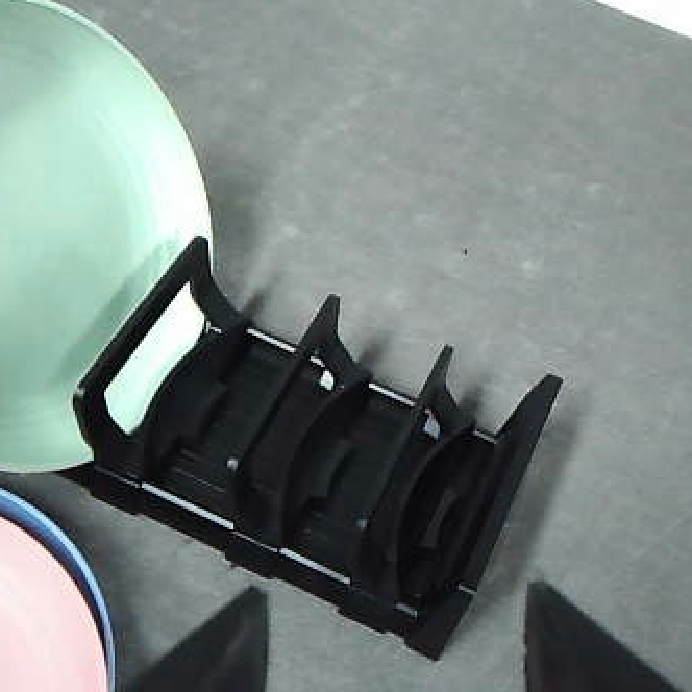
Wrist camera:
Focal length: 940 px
**what's the side-to-side gap from the fingers to the dish rack at pixel (347, 488)
Use a full sentence.**
The TCP must translate sideways to align with the dish rack at pixel (347, 488), by 0.9 inches to the left.

**How far apart are the fingertips and the green plate at pixel (5, 190)? Use a full sentence.**
From the fingertips, the distance to the green plate at pixel (5, 190) comes to 13.9 inches.

**The dish rack at pixel (347, 488) — how far ahead of the fingertips along the approach axis? Use a full sentence.**
The dish rack at pixel (347, 488) lies ahead of the gripper tips, along the gripper axis, by 12.1 inches.

